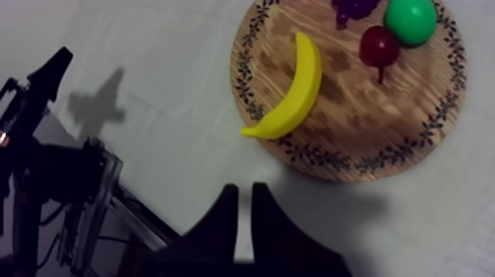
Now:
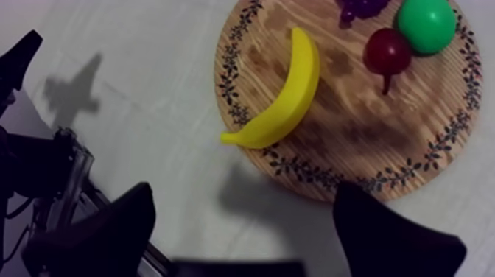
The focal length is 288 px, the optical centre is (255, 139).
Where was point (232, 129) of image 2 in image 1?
[250, 124]
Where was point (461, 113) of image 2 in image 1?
[449, 94]
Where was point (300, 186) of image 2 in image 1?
[313, 169]
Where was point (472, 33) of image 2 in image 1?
[454, 22]
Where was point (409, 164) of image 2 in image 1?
[406, 142]
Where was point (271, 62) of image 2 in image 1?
[280, 64]
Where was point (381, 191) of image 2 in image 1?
[384, 167]
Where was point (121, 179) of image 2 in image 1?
[151, 179]
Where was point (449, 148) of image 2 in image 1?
[441, 125]
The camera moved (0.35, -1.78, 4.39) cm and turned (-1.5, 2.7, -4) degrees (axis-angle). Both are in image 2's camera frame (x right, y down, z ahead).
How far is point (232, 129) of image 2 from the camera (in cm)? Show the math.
In image 1: (250, 124)
Lens distortion: small
Corrected for the turn = (250, 124) rotated by (1.5, -2.7, 4) degrees = (238, 116)
Shift in y = 116 − 129 = -13 px
Pixels from centre = 116 − 139 = -23 px
Depth = (focal length × move down − pixels from centre × move ahead) / shift = (288 × (-1.78) − (-23) × 4.39) / (-13) = (-512.64 − (-100.97)) / (-13) = -411.67 / (-13) = 31.7 cm
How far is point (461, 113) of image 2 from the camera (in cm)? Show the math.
In image 1: (449, 94)
Lens distortion: too large to triangulate
Depth by eye ≈ 23.7 cm
